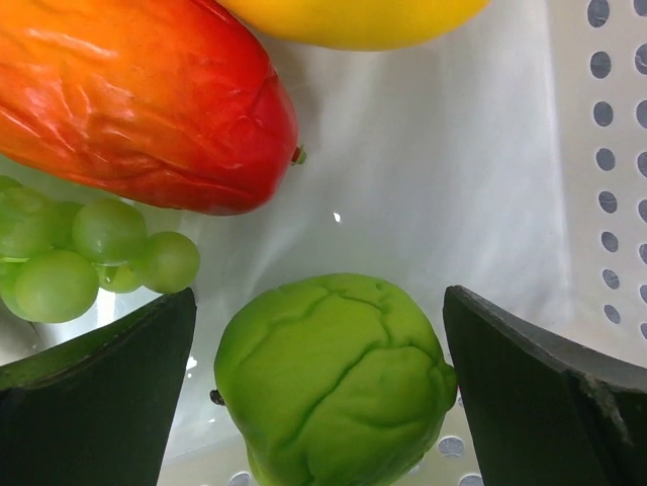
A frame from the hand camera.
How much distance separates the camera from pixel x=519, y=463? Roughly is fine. 92 millimeters
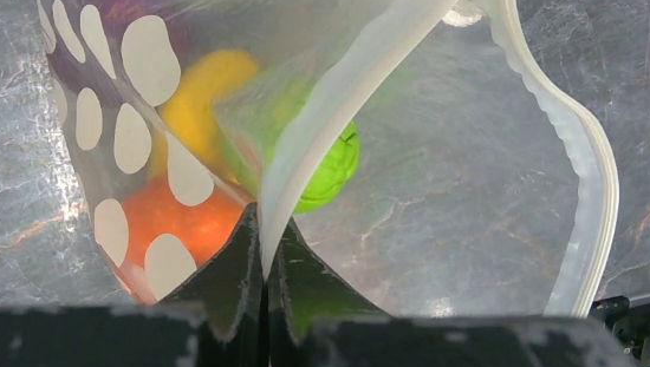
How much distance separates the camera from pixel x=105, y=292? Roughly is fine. 344 millimeters
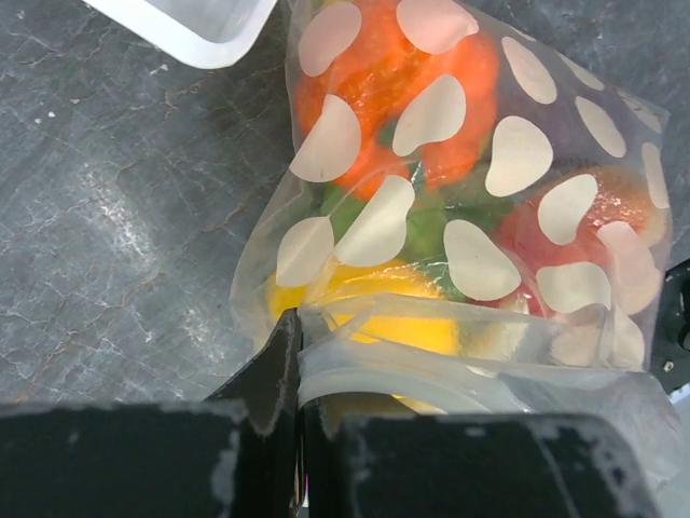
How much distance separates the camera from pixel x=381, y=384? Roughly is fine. 88 millimeters
